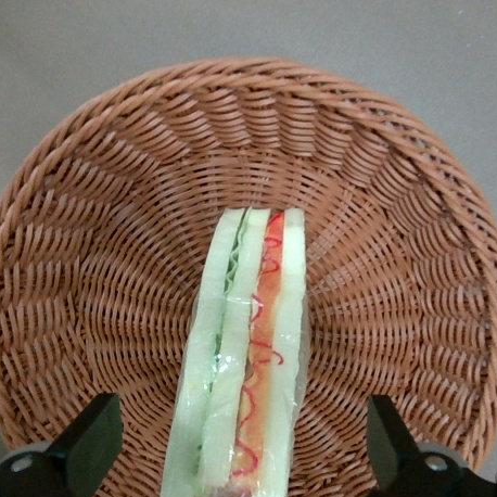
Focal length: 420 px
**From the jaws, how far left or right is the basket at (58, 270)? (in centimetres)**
12.0 centimeters left, approximately.

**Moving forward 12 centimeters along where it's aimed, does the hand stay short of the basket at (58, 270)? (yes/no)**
No

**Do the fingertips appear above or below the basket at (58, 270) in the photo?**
In the photo, the fingertips are below the basket at (58, 270).

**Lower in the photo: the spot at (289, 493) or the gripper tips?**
The spot at (289, 493) is lower in the photo.

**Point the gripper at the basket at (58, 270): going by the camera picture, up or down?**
Camera frame says up.

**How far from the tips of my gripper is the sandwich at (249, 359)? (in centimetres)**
Around 1.9 centimeters to the sandwich at (249, 359).

